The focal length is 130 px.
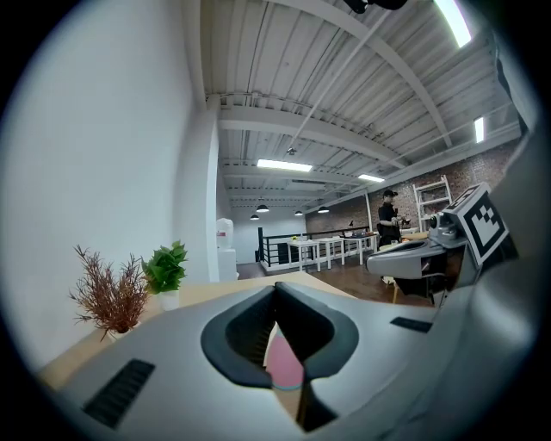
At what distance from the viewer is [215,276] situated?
132.8 centimetres

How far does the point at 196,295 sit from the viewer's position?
22.71 inches

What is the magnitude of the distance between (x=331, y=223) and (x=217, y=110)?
4799mm

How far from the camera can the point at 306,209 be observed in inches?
196.61

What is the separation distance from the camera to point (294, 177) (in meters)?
3.66

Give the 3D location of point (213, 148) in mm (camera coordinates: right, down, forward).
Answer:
(-710, -832, 1303)

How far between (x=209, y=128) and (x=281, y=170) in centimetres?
258.2

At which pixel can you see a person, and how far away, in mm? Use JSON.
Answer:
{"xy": [387, 214], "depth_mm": 1990}

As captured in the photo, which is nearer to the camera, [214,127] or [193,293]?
[193,293]

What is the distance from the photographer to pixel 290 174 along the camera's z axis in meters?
3.62

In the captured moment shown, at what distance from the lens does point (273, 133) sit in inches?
84.78

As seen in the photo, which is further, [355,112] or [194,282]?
[355,112]

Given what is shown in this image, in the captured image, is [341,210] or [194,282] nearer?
[194,282]

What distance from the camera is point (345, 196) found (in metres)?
4.74

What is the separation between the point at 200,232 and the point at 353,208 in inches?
201.64

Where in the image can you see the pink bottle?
(283, 362)

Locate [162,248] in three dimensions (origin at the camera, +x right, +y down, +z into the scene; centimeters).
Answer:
(-47.8, 11.8, 44.0)

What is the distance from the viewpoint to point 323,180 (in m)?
3.95

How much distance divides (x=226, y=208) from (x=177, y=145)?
3.48 meters
